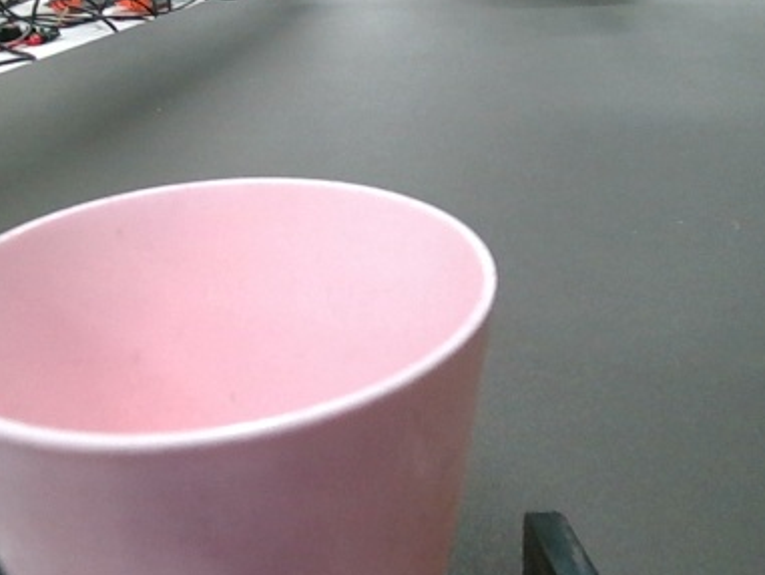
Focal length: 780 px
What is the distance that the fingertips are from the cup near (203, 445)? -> 0.104 meters
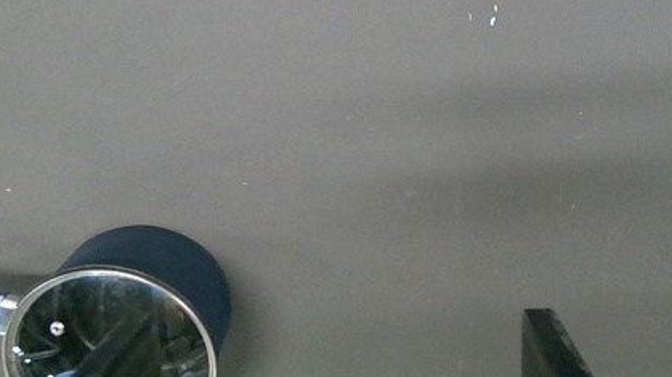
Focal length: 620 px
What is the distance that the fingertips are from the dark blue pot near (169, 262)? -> 0.404 meters
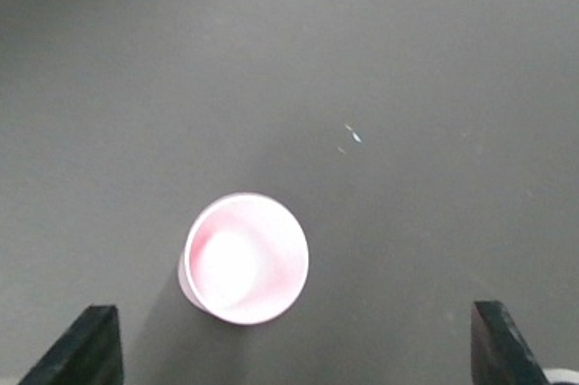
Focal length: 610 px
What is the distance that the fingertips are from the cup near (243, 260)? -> 0.252 meters
